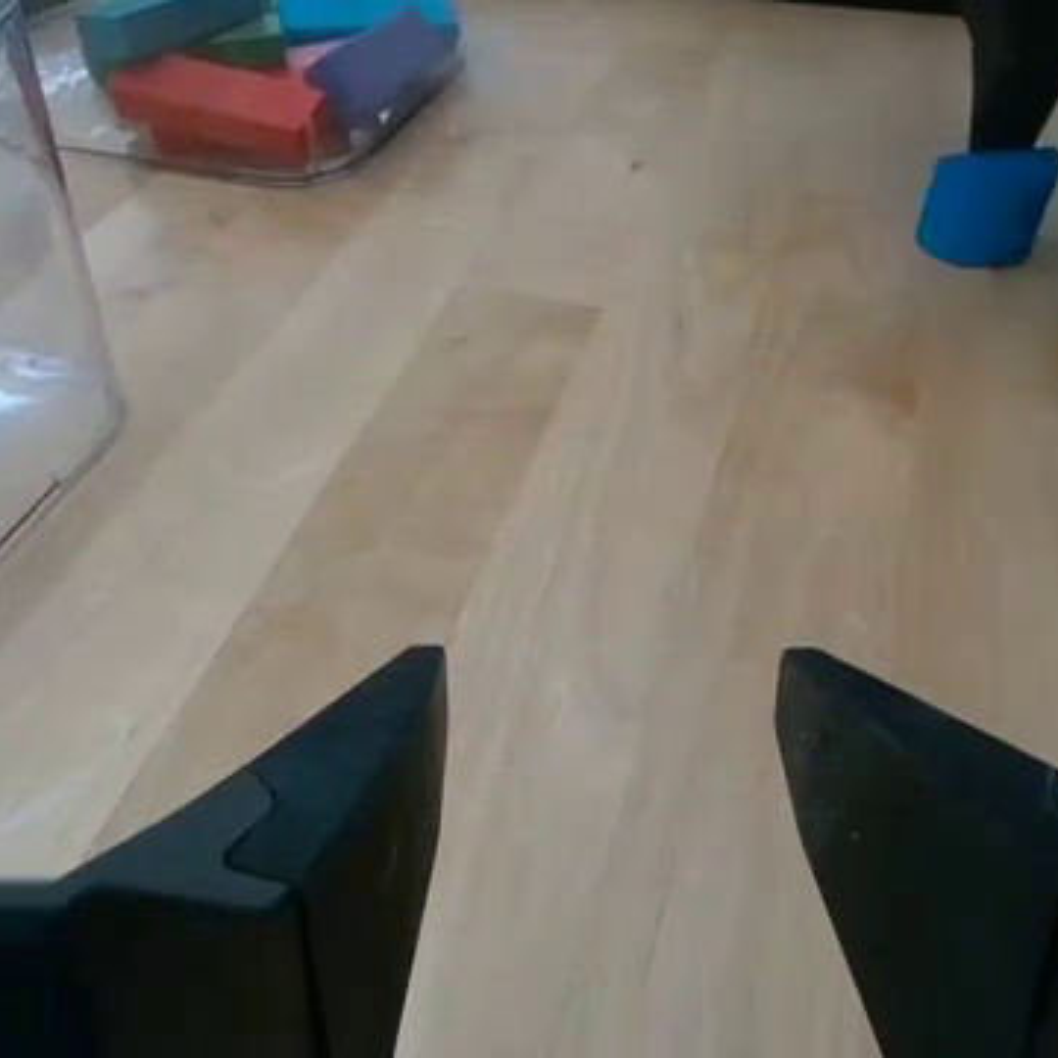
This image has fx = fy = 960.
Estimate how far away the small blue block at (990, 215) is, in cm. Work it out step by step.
True size ≈ 3.3 cm
Edge pixels: (990, 154), (990, 265)
Size in pixels = 265 - 154 = 111 px
Distance from the camera = focal length · true size / size in pixels = 960 · 3.3 / 111 = 28.5 cm
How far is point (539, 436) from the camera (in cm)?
25.1
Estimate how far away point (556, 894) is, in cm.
16.6
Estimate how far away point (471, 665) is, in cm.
20.1
